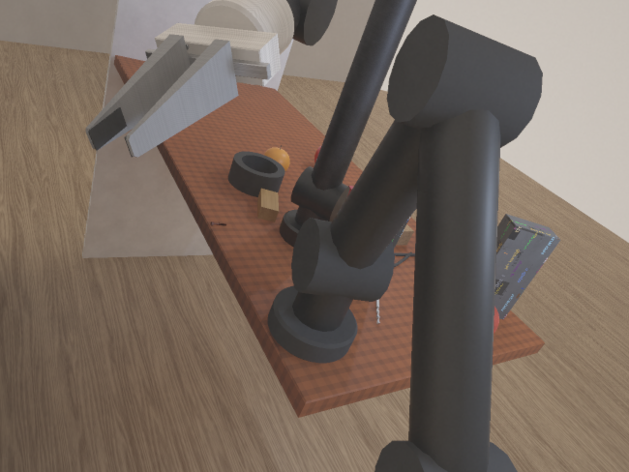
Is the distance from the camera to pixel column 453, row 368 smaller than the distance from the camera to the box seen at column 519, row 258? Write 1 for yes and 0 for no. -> 1
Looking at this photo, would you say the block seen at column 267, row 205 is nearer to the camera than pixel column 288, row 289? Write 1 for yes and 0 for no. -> 0
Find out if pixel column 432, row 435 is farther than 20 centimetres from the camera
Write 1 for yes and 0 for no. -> 1
